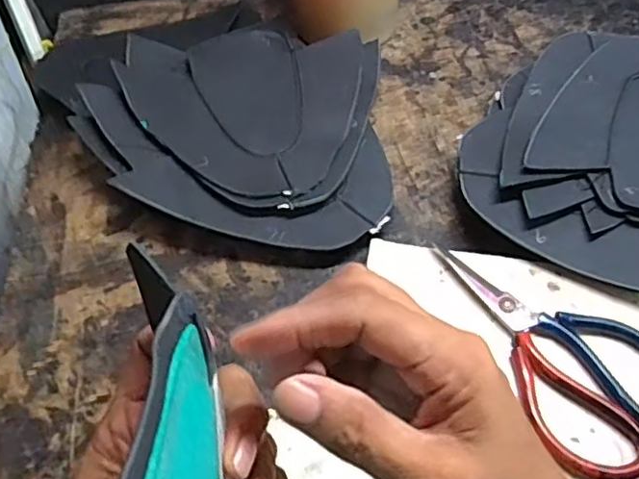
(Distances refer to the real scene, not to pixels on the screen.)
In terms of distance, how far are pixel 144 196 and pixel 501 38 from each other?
0.400m

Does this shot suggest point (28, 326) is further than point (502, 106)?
No

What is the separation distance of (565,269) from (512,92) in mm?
184

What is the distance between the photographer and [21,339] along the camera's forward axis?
0.473 meters

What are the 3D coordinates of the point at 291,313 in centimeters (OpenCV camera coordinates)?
(-0.9, 2.4, 22.1)

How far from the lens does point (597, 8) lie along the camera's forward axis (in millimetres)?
652

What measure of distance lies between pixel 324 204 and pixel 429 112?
163 millimetres

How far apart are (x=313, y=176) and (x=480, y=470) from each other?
1.053ft

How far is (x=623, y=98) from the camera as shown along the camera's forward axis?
0.489 m

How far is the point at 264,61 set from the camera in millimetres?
571

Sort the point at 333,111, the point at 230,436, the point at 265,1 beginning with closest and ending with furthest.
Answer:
the point at 230,436, the point at 333,111, the point at 265,1

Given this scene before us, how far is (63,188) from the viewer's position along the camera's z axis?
55.6 cm

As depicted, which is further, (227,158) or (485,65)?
(485,65)

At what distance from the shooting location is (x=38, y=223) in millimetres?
535

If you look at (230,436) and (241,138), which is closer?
(230,436)

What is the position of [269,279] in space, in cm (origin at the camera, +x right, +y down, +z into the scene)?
(-3.5, 2.8, 48.9)

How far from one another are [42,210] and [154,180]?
10.5cm

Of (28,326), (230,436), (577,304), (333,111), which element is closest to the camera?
(230,436)

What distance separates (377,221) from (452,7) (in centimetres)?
32.4

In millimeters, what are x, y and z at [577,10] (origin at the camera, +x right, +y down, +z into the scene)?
(292, -259, 649)

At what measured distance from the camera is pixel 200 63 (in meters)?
0.569

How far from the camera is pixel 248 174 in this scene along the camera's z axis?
499 mm

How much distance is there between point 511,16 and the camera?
65.5 cm
